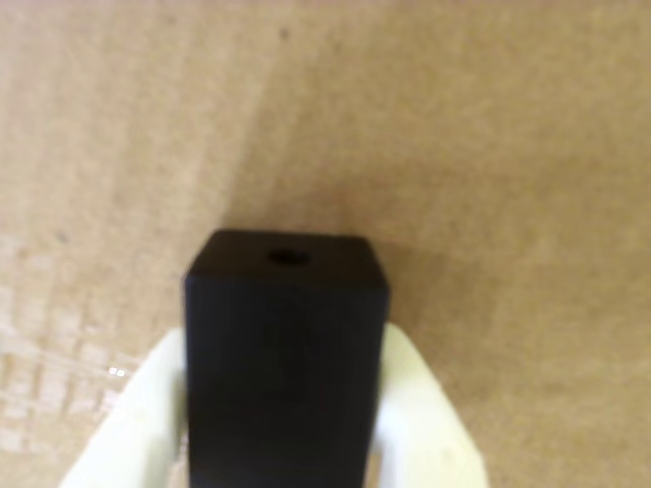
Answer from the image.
Could you tell me how far apart the pale lilac-grey plastic box at 456,150 and the surface at 303,198 really are?
The camera can't see the pale lilac-grey plastic box from here.
Distance of the surface at 322,27 from camera < 70 mm? Return a boolean.
false
